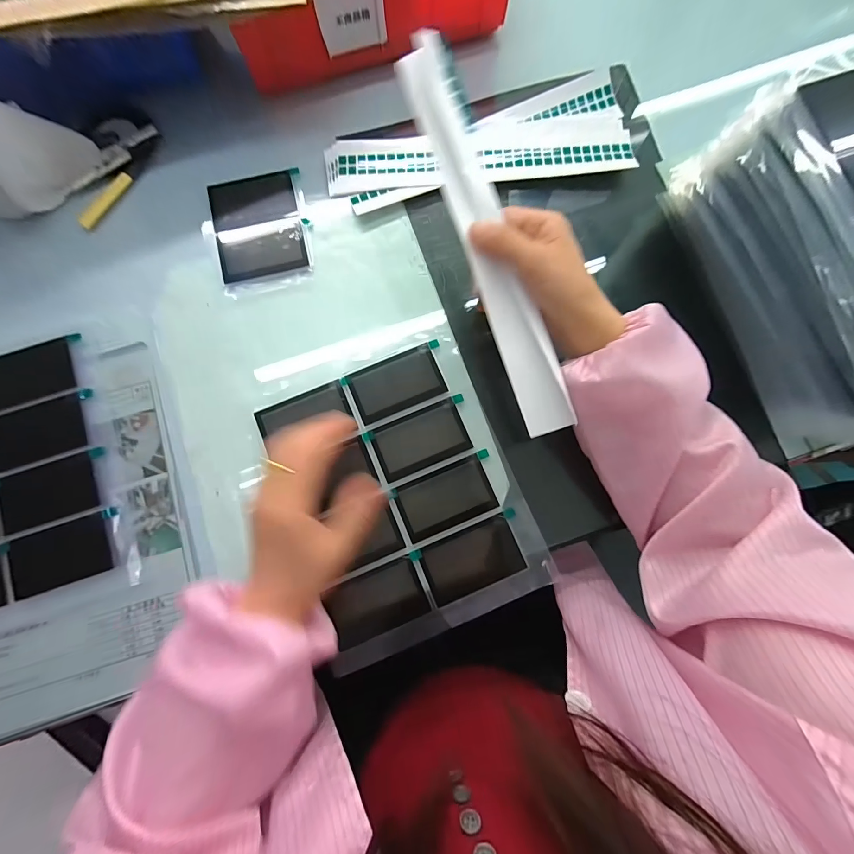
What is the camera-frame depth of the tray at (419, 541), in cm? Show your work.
Edge pixels: (346, 374), (451, 629)
Physical span parallel to the image plane: about 24.6 cm
Apparent span = sqrt((451 - 346)^2 + (629 - 374)^2) = 276 px
Focal length: about 360 px
Distance from the camera = focal length * physical span / apparent span = 360 * 24.6 / 276 = 32.1 cm
